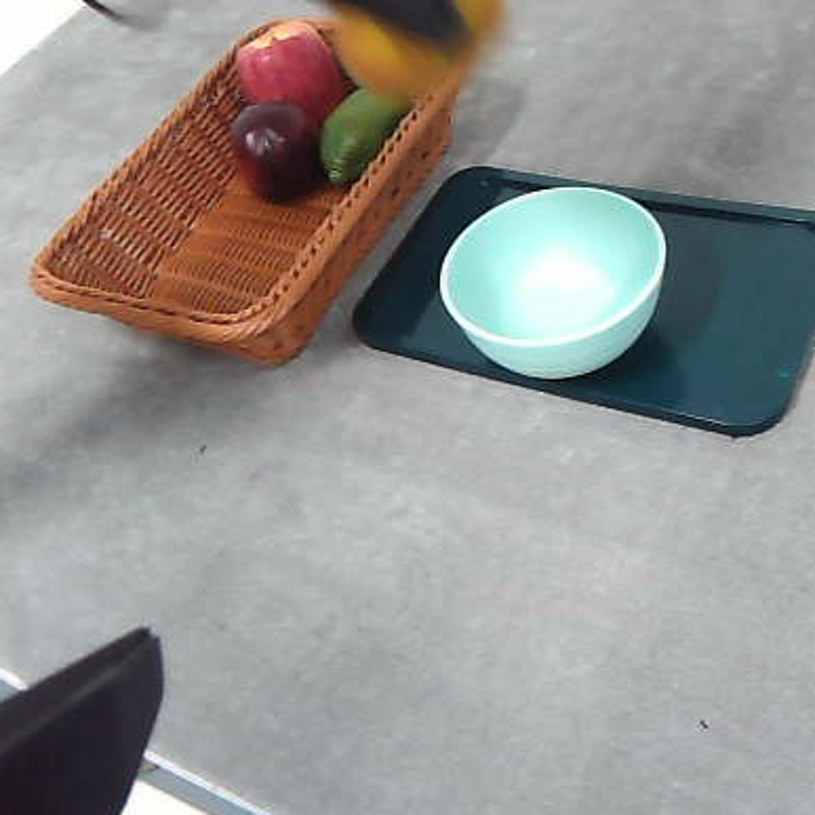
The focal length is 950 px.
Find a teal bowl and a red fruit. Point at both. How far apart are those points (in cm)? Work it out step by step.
Teal bowl: pixel (550, 283), depth ≈ 55.4 cm
Red fruit: pixel (274, 137), depth ≈ 62.1 cm
Gap in the image plane ≈ 20.6 cm
Depth gap = 62.1 - 55.4 = 6.7 cm
Straight-line distance = √(gap in the image plane² + depth gap²) = √(20.6² + 6.7²) = 21.7 cm
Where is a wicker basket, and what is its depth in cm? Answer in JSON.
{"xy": [171, 251], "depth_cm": 65.6}
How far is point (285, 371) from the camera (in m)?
0.578
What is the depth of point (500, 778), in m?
0.403
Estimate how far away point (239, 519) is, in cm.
51.6
